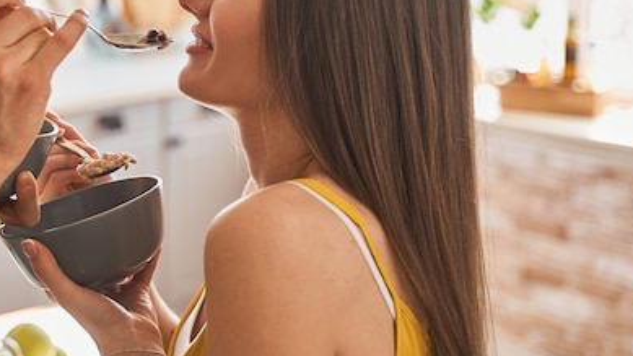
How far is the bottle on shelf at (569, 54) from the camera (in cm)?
370.4
